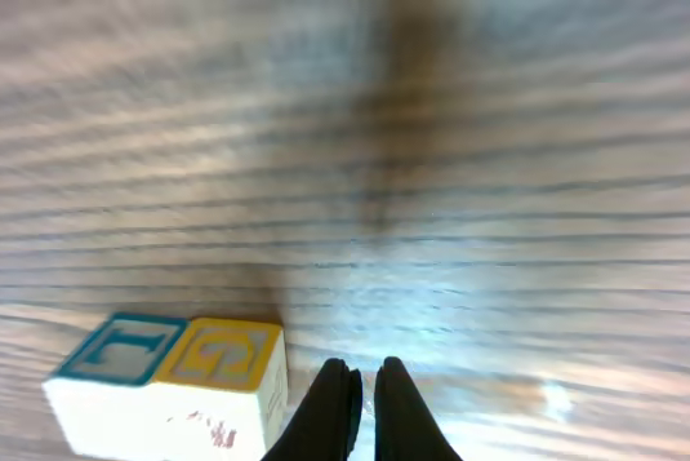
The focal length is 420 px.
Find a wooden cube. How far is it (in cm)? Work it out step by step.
Position in the image: (165, 391)
Endpoints: (45, 383), (286, 397)
Size in pixels = √((286 − 45)² + (397 − 383)²) = 241 px
Physical size ≈ 6.7 cm
Distance = focal length × physical size ÷ size in pixels = 420 × 6.7 ÷ 241 = 11.7 cm
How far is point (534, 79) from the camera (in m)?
0.093
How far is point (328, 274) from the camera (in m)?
0.123
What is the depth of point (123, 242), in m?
0.127
